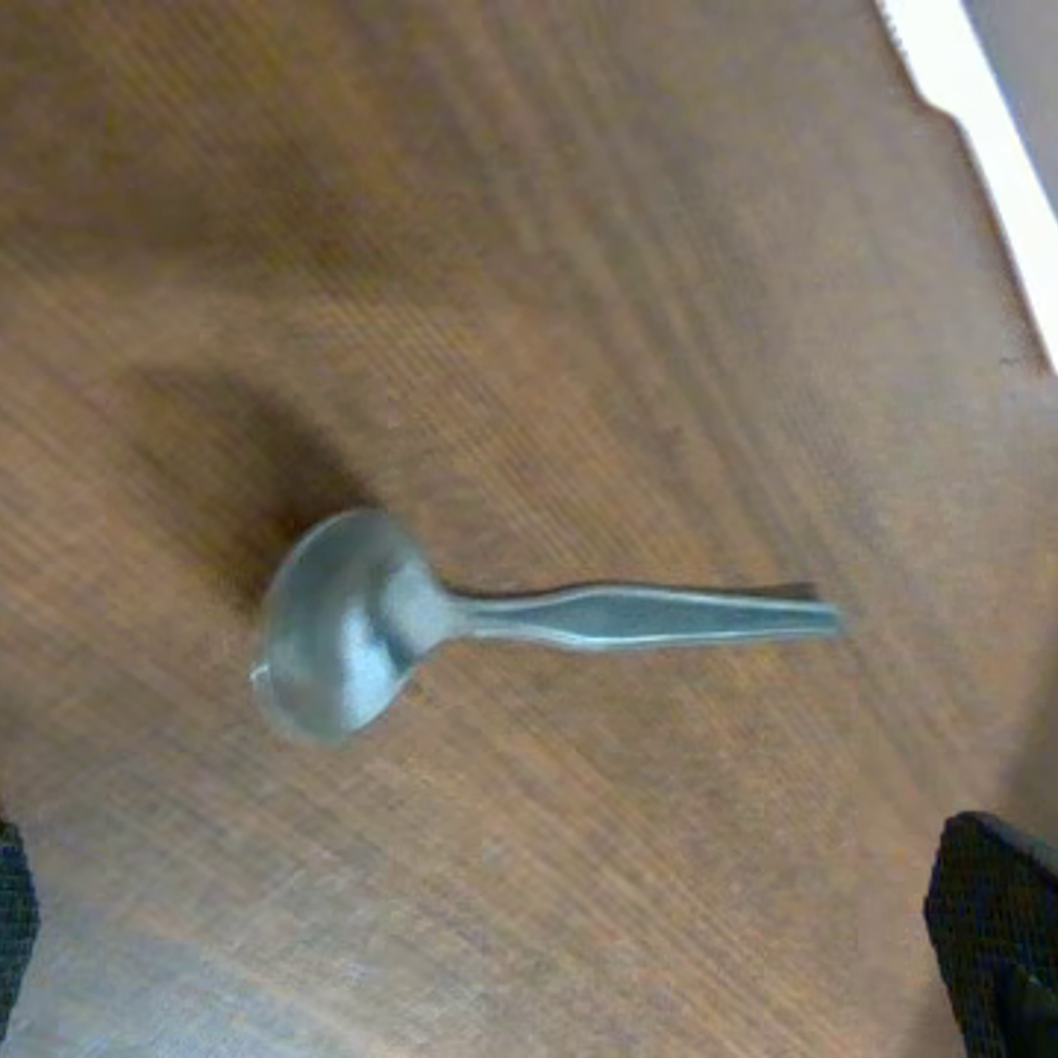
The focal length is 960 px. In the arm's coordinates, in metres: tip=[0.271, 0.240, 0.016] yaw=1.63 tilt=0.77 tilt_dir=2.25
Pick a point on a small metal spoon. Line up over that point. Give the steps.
Small metal spoon: pixel (360, 606)
Where the gripper would land: (313, 786)
Gap right in the image ≈ 0.001 m
Gap up in the image ≈ 0.024 m
Image right, in the arm's axes = (cos(yaw), sin(yaw)) = (cos(1.63), sin(1.63)) = (-0.059, 0.998)
Image up, in the arm's axes = (-sin(yaw), cos(yaw)) = (-0.998, -0.059)
Move = gap right × image right + gap up × image up = 0.001 × (-0.059, 0.998) + 0.024 × (-0.998, -0.059) = (-0.024, 0.000) m
Goal = tip + move = (0.271, 0.240) + (-0.024, 0.000) = (0.247, 0.240) m
Distance to move = √((-0.024)² + 0.000²) = 0.024 m
Lined up before moving (within 0.02 m)? 0.024 ≥ 0.02, so no
